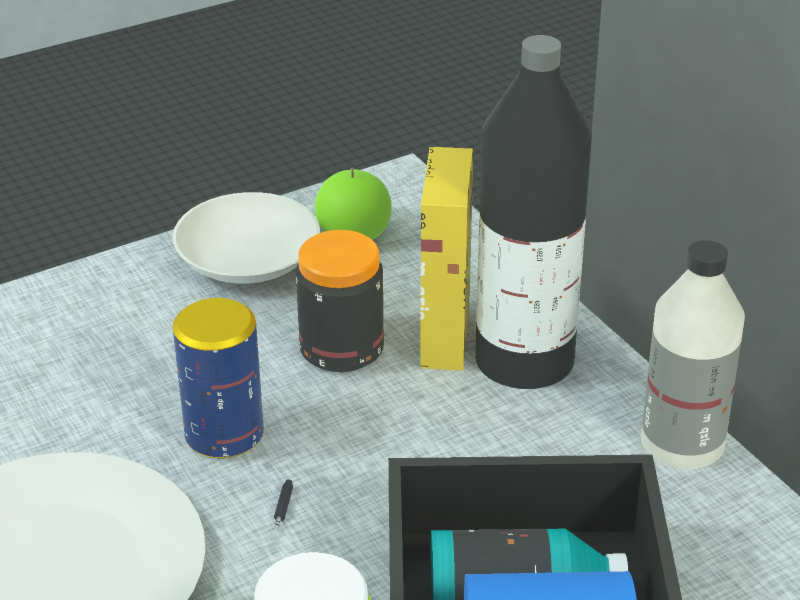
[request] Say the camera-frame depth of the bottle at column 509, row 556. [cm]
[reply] 116 centimeters
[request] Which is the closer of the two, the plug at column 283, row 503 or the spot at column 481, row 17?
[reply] the plug at column 283, row 503
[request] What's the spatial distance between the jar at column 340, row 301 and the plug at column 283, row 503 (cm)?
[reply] 19 centimeters
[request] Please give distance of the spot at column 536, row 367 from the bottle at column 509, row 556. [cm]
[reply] 27 centimeters
